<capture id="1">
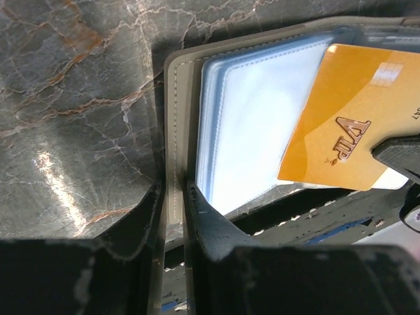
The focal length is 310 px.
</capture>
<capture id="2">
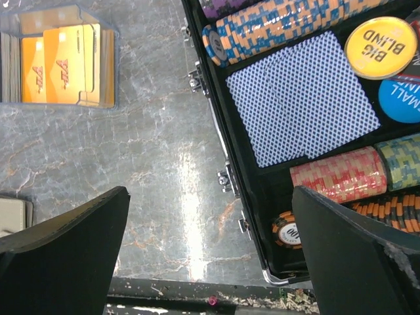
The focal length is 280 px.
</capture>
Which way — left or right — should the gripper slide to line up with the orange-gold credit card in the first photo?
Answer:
right
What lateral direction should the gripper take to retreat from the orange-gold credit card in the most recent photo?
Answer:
right
